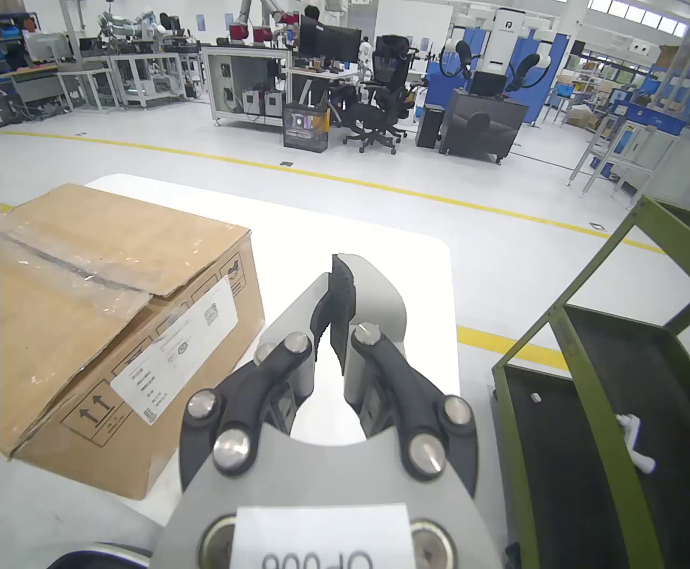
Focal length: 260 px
> Tell me the distance from the viewpoint to the point at (128, 474). Use a full sentence.
The point at (128, 474) lies at roughly 21.1 cm from the camera.
> i need the depth for the point at (182, 223)
Use a full sentence.
The camera sees the point at (182, 223) at a depth of 28.5 cm.
> please estimate depth for the point at (249, 91)
Use a full sentence.
The distance from the camera to the point at (249, 91) is 312.7 cm.
